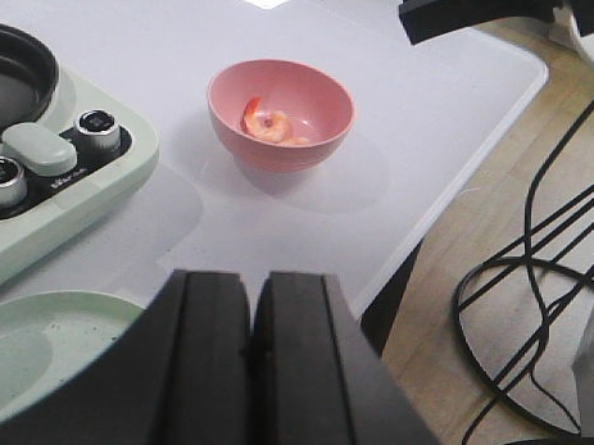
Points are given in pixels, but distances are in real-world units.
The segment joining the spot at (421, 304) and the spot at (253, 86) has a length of 101.4 cm.
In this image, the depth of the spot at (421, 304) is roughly 150.7 cm.
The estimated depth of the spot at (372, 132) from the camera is 64.4 cm.
